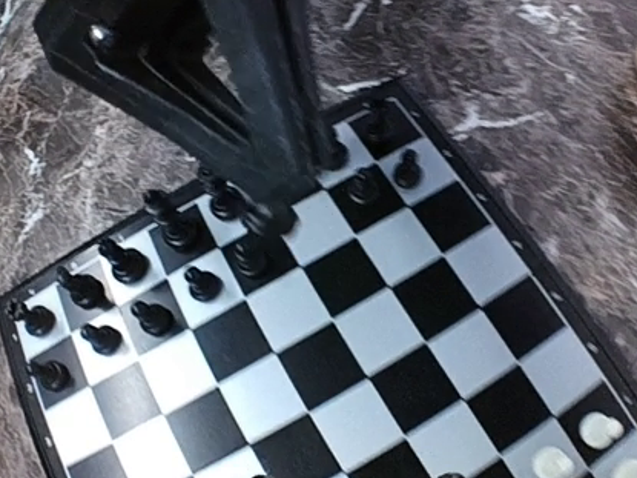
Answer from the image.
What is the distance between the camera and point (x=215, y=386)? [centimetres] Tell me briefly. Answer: The depth is 24.1 centimetres.
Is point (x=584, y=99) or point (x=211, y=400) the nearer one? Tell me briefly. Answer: Going with point (x=211, y=400).
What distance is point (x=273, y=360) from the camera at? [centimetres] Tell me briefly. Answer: Somewhere near 24.3 centimetres.
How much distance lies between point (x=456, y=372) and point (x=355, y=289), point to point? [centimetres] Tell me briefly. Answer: It's about 6.2 centimetres.
